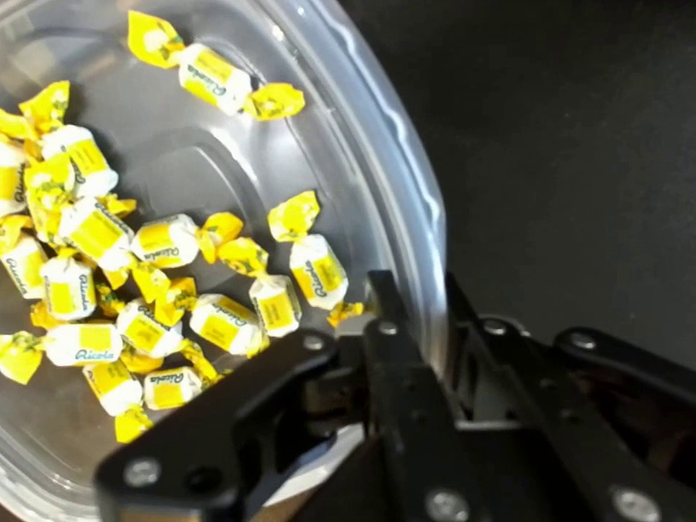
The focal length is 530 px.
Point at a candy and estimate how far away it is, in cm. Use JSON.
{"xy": [116, 388], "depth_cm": 21.4}
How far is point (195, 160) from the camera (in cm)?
20.4
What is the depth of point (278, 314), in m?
0.204
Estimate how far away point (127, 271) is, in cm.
20.6
